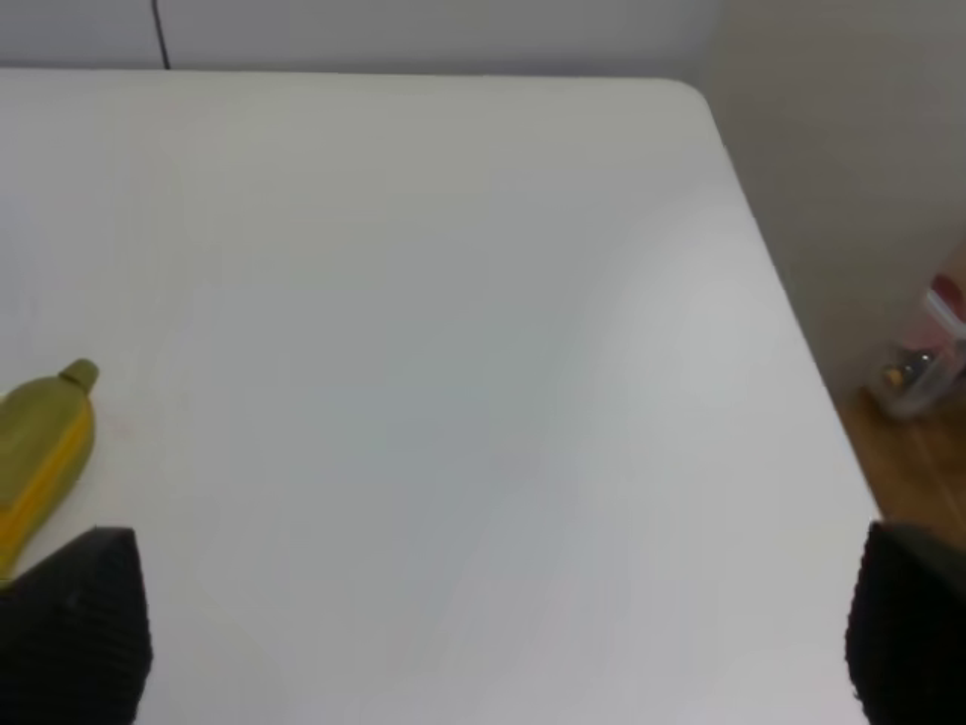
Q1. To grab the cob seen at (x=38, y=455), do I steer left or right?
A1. left

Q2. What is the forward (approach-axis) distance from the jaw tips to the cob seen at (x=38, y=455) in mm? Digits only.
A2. 262

